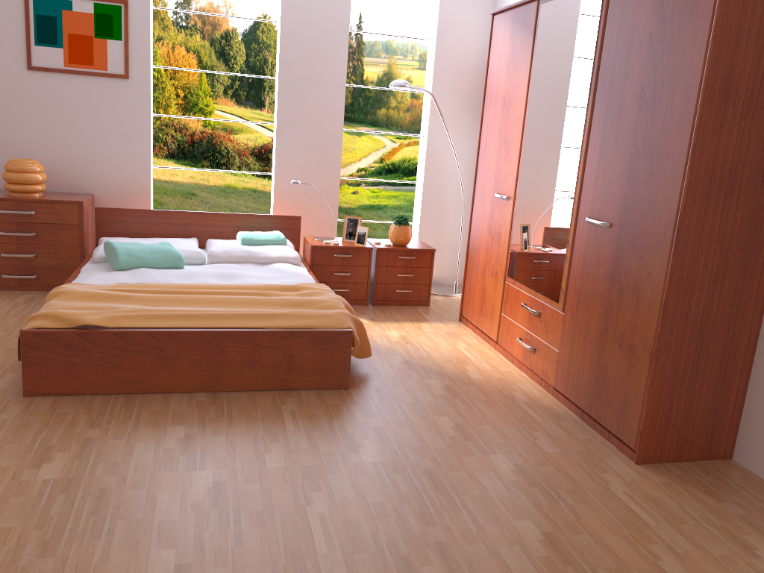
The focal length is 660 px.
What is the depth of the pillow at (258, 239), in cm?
465.6
